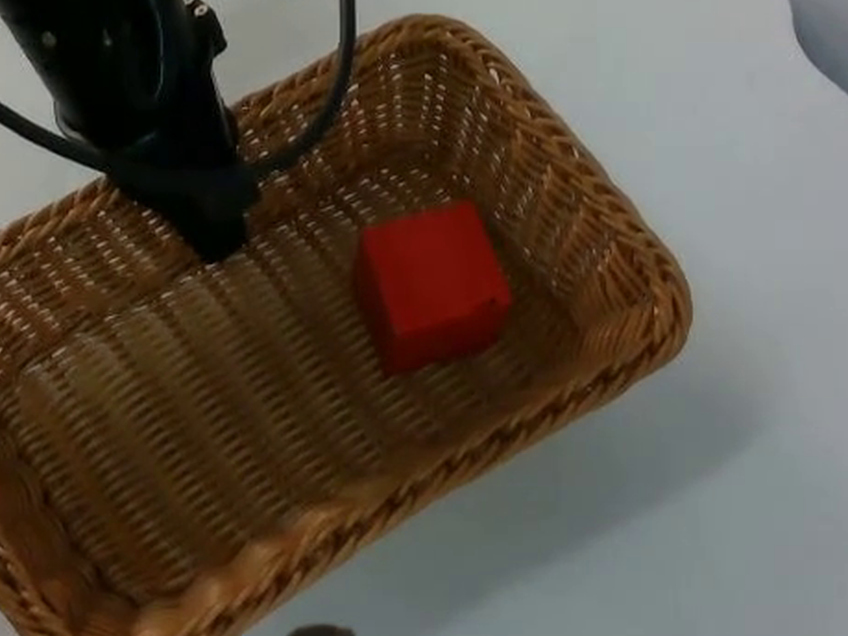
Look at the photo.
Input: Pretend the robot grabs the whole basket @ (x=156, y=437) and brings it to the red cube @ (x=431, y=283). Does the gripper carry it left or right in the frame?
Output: Right
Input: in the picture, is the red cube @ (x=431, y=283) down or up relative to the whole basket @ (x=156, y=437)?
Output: Up
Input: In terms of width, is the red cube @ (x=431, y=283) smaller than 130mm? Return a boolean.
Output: True
